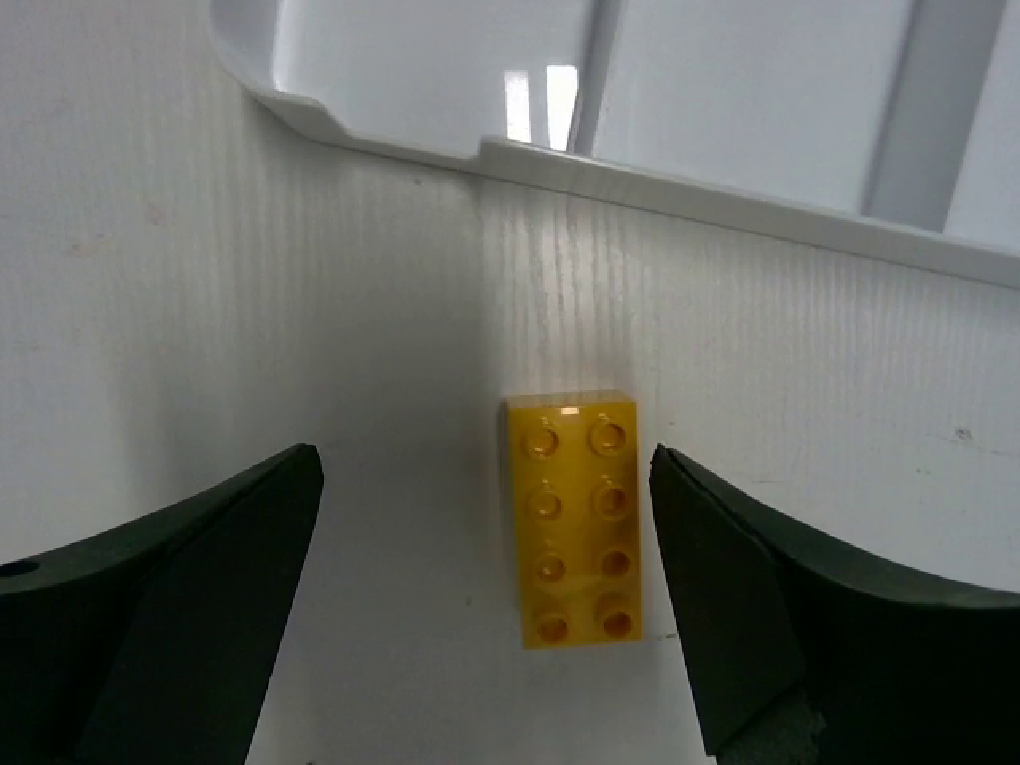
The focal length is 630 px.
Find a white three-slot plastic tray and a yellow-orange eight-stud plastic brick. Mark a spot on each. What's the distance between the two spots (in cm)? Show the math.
White three-slot plastic tray: at (749, 207), depth: about 13.9 cm
Yellow-orange eight-stud plastic brick: at (574, 518), depth: about 15.5 cm
Difference in the image plane: about 8.2 cm
Depth difference = 15.5 - 13.9 = 1.6 cm
Total distance = sqrt(difference in the image plane^2 + depth difference^2) = sqrt(8.2^2 + 1.6^2) = 8.4 cm
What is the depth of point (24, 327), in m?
0.16
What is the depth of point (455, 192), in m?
0.16
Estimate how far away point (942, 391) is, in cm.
17.5
